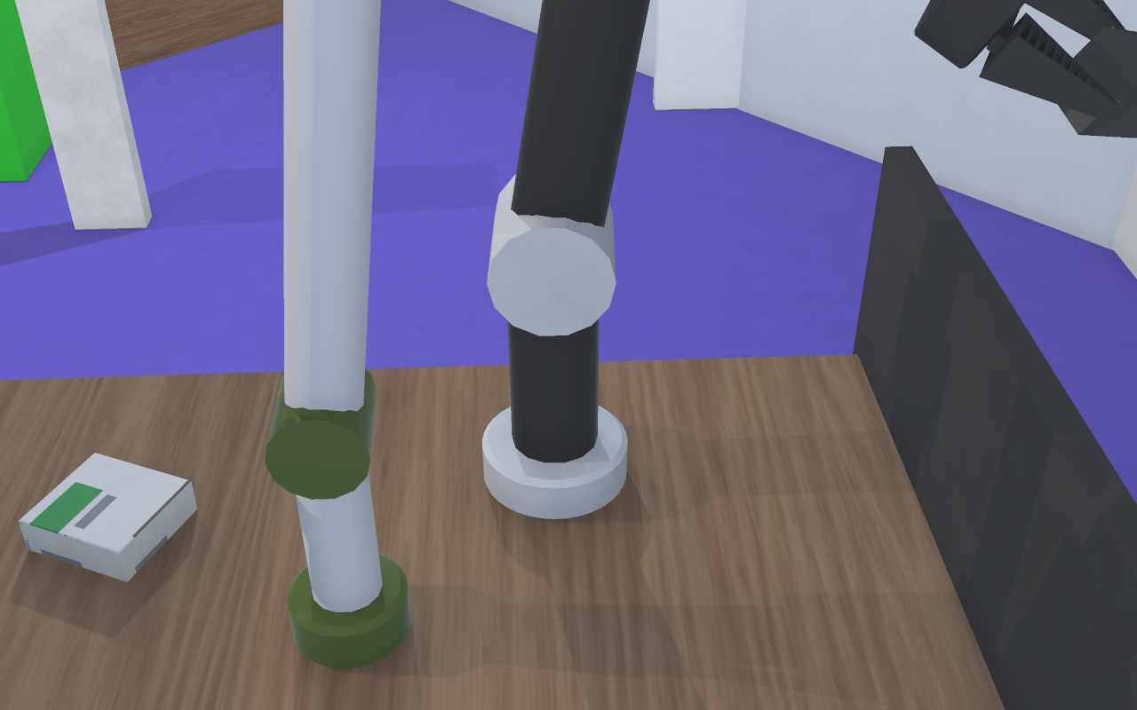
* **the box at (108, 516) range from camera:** 0.81m
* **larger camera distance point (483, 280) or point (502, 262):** point (483, 280)
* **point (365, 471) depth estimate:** 0.65m
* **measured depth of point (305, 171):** 0.57m
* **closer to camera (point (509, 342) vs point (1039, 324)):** point (509, 342)
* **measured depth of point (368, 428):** 0.66m
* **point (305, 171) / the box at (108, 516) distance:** 0.35m
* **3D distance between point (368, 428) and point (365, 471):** 0.02m
